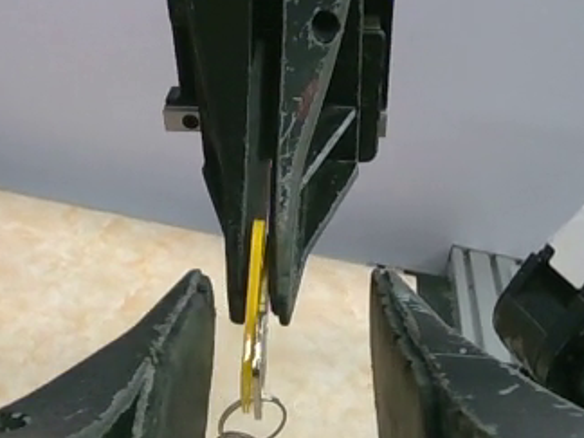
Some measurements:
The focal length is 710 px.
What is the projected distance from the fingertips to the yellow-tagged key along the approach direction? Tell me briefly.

About 0.018 meters.

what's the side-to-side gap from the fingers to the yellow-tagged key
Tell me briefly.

For the yellow-tagged key: 0.009 meters to the left.

